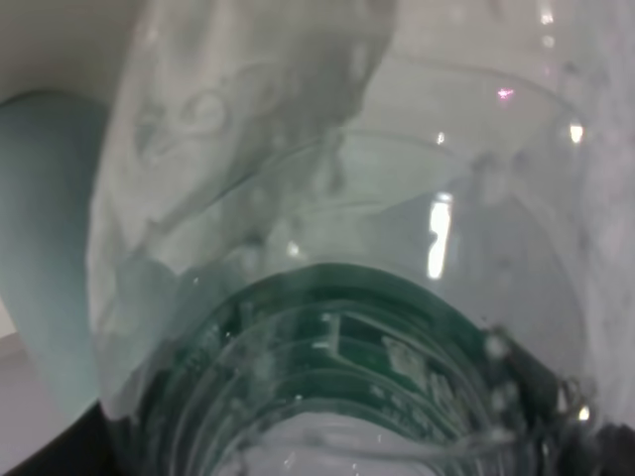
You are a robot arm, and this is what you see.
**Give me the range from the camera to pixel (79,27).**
21.4 cm

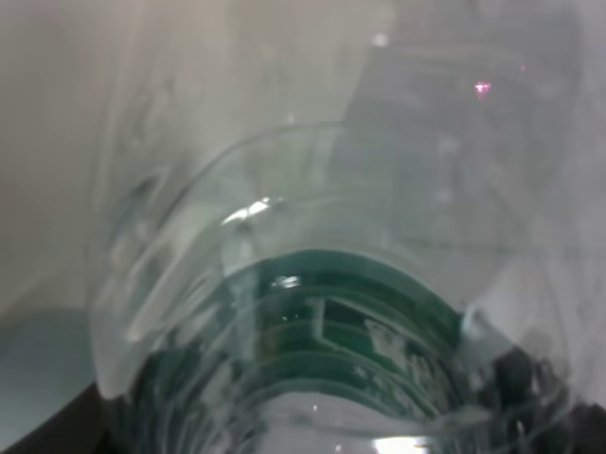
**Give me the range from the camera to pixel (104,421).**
9.8 cm

